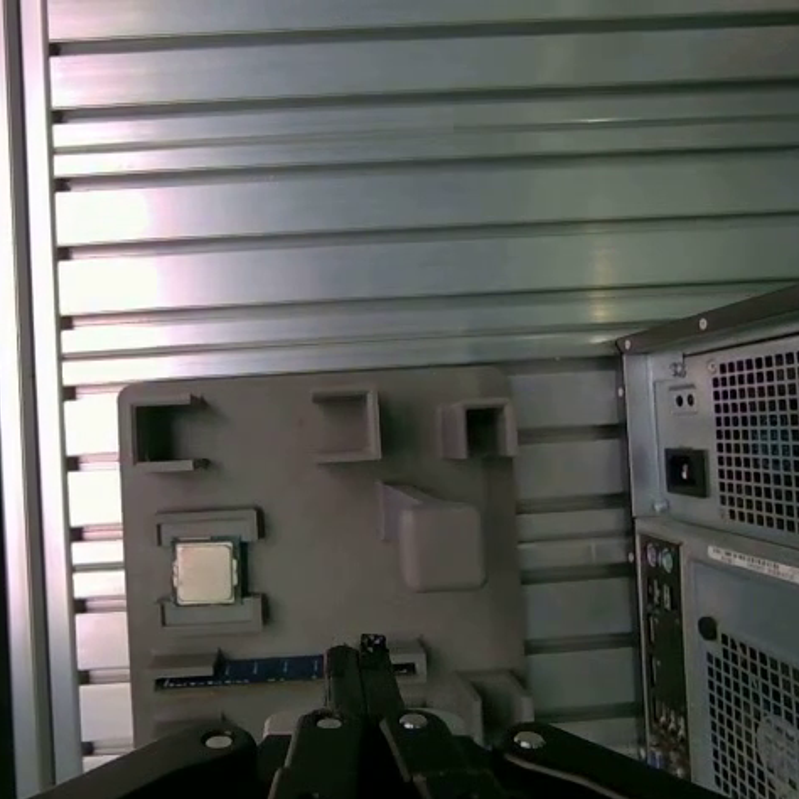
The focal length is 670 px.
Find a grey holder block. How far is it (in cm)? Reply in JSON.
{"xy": [477, 428], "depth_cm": 36.6}
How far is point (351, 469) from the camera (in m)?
0.374
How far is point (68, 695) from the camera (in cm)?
37.4
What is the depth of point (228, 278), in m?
0.383
